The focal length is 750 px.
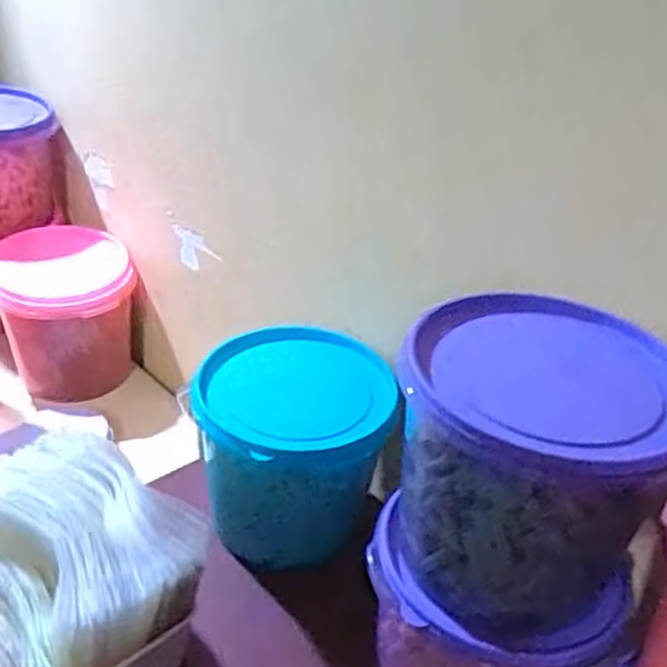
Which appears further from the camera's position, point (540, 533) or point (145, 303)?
point (145, 303)

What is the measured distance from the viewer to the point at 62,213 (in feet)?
4.172

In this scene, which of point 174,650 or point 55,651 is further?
point 174,650

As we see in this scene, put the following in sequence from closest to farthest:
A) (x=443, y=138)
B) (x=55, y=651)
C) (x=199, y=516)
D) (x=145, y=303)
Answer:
(x=55, y=651) → (x=199, y=516) → (x=443, y=138) → (x=145, y=303)

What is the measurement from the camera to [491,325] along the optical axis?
0.576m

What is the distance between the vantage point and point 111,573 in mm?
619

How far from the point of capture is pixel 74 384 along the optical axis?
1.257 meters

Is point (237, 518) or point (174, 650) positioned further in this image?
point (237, 518)

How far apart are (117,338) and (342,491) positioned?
1.885ft

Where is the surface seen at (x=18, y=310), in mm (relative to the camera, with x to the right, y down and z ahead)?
(-464, -33, 1113)

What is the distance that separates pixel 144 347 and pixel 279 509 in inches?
21.28

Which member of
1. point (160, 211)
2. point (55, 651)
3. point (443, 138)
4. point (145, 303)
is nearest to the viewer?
point (55, 651)

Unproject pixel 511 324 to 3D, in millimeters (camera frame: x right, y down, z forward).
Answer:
(139, -7, 579)

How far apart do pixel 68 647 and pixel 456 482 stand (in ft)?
1.085

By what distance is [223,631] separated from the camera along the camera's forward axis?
2.527ft

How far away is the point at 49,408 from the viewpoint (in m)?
1.143

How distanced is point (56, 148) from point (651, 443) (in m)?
0.977

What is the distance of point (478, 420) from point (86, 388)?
95.3cm

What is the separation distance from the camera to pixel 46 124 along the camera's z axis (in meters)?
1.158

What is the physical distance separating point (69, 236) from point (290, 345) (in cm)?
55.4

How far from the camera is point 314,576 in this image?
80.6 cm

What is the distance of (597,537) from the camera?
0.490 m

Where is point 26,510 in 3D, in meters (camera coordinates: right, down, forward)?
(-0.270, 0.155, 0.660)
